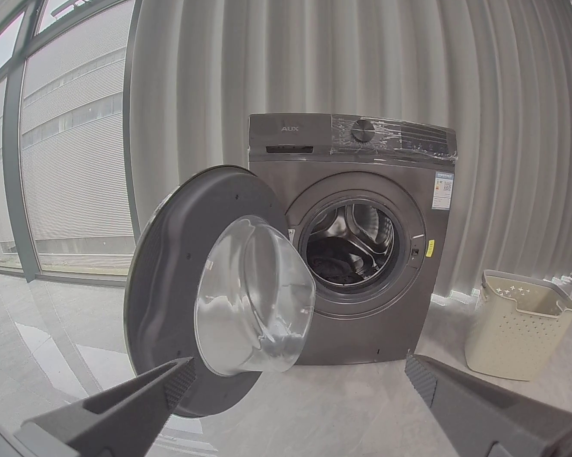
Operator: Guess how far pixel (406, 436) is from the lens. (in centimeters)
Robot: I'd say 42.7 centimeters.
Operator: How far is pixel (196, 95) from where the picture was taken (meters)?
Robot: Close to 0.899 meters.
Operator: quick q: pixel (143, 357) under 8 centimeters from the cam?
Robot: no
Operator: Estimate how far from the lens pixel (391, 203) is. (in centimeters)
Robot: Depth: 58.6 centimeters.
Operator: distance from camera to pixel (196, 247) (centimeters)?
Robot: About 26.7 centimeters.
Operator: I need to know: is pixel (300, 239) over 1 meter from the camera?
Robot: no
